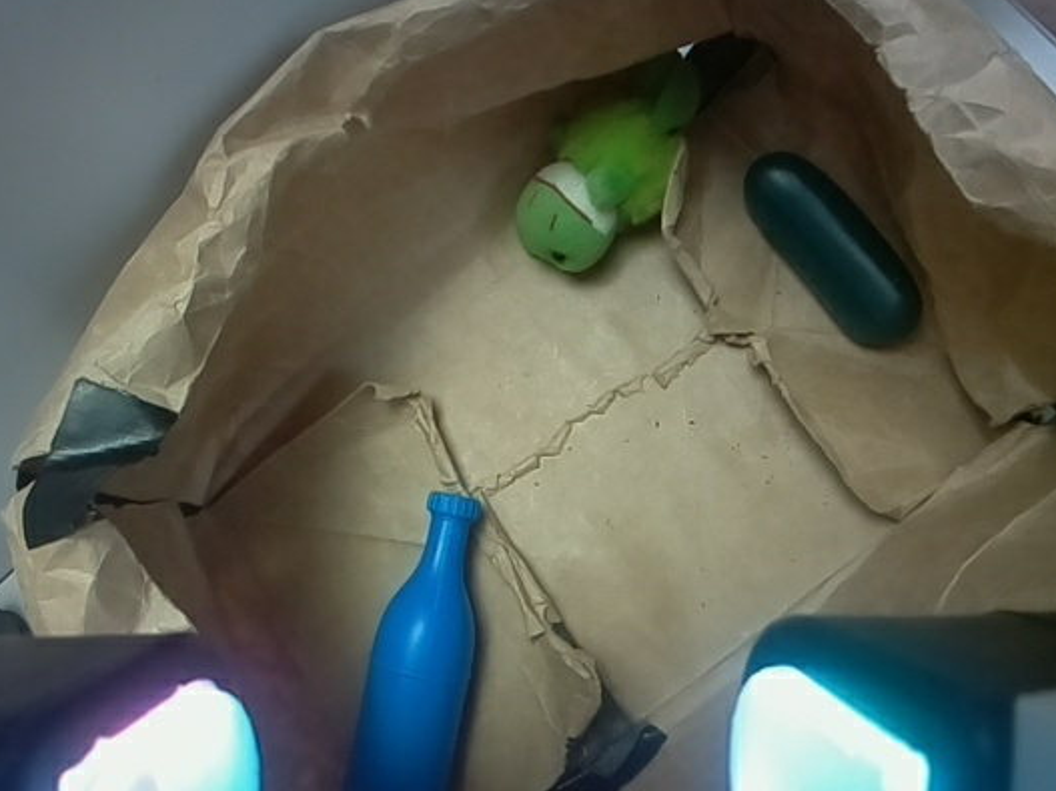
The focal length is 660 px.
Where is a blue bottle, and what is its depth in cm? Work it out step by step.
Position in the image: (417, 689)
Edge pixels: (369, 667), (471, 687)
Size in the image = √((471 − 369)² + (687 − 667)²) = 104 px
Real size ≈ 3.3 cm
Depth = focal length × real size ÷ size in the image = 660 × 3.3 ÷ 104 = 20.9 cm
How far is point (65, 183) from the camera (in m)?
0.174
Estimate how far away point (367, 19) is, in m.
0.151
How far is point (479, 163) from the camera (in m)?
0.225
